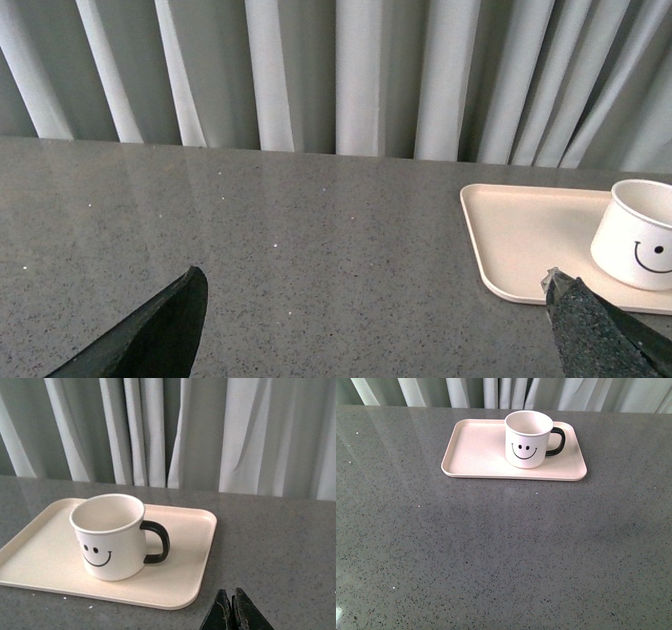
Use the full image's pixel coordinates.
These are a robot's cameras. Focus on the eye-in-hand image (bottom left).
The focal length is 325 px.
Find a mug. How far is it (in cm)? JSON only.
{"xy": [110, 537], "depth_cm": 38.6}
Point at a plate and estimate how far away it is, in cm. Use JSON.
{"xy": [33, 553], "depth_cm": 48.6}
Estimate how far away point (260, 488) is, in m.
0.636
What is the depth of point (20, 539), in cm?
50.8
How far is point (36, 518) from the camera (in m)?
0.551
